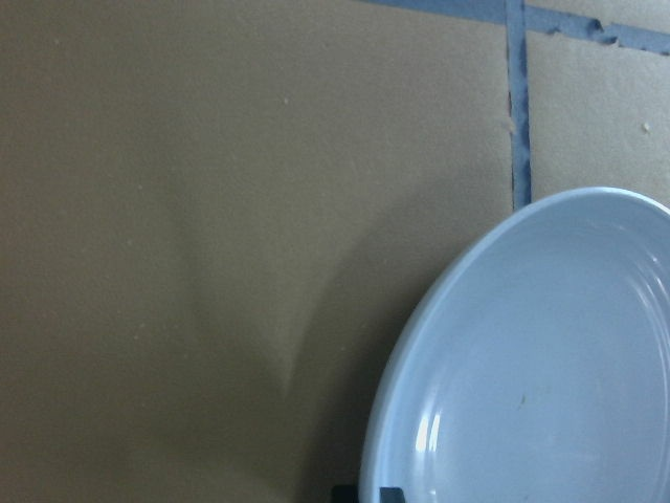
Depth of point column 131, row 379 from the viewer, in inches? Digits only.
5.2
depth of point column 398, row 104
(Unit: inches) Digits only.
6.6
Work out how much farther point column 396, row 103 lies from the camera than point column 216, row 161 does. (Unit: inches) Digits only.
1.0
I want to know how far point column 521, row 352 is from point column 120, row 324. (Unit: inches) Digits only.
5.6
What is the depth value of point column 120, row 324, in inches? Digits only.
5.2
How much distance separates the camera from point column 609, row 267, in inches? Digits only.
8.0
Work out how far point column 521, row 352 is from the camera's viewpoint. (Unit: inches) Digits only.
7.4
